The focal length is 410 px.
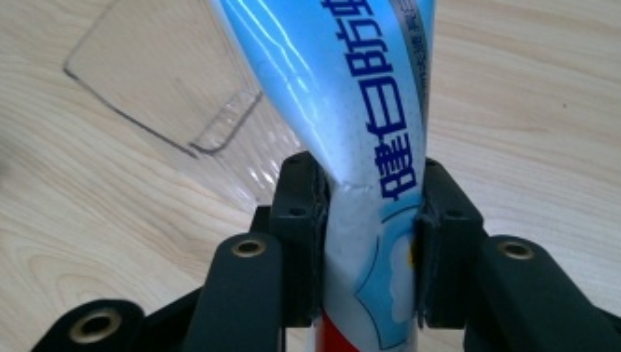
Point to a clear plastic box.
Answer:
(163,69)

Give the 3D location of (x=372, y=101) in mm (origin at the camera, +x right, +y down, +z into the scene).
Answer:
(12, -14, 76)

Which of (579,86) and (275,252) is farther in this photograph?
(579,86)

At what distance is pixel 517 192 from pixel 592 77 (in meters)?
0.102

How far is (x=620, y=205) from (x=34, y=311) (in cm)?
35.7

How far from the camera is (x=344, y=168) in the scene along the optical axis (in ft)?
0.249

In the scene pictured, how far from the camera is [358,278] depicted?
0.080 meters

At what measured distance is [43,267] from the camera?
276 millimetres

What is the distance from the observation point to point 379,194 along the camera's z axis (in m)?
0.078

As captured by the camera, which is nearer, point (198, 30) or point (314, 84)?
point (314, 84)

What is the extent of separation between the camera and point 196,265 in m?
0.254

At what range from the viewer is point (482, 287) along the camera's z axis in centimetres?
7.0

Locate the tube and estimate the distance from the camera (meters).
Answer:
(351,69), 0.075 meters

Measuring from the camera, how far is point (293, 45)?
0.074m

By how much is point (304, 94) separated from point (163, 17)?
192mm

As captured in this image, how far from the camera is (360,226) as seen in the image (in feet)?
0.255

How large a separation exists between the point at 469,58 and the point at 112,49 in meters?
0.229

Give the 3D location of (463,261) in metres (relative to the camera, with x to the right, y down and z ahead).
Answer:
(0.029, 0.016, 0.077)

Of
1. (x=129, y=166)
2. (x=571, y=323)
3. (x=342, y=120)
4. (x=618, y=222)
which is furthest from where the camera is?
(x=129, y=166)
